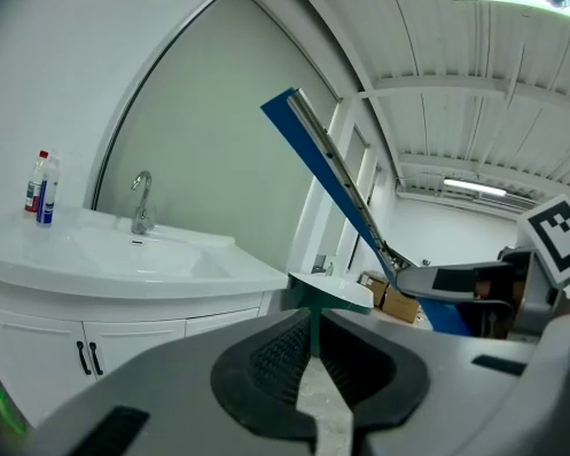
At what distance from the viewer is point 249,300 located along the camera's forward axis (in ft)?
2.097

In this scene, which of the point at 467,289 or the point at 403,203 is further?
the point at 403,203

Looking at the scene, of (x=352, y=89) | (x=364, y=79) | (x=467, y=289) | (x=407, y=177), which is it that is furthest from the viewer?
(x=407, y=177)

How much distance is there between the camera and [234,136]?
3.598 feet

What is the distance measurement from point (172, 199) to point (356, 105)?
2099mm

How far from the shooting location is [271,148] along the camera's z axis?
1.318 meters

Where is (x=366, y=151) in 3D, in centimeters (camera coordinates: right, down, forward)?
(129.3, -125.0, 245.5)

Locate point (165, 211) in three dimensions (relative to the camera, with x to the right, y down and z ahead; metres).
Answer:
(-0.702, -0.092, 0.938)

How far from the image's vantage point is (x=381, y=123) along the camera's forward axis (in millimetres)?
1964

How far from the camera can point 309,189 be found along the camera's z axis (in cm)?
176.0

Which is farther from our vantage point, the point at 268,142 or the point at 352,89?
the point at 352,89

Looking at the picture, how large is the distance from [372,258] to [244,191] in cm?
306.3

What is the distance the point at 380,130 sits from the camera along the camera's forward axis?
2.264 m

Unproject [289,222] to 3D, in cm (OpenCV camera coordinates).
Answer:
(4.3, -5.0, 168.2)

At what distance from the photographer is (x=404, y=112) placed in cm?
177.7

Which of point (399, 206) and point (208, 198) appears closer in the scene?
point (208, 198)

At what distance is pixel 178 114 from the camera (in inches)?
32.37

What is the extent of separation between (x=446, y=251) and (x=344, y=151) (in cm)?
373.3

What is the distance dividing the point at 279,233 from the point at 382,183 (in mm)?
2537

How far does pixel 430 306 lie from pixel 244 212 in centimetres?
128.8

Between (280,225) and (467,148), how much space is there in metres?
3.111

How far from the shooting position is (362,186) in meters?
2.427

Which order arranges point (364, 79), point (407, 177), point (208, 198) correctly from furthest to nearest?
point (407, 177)
point (364, 79)
point (208, 198)
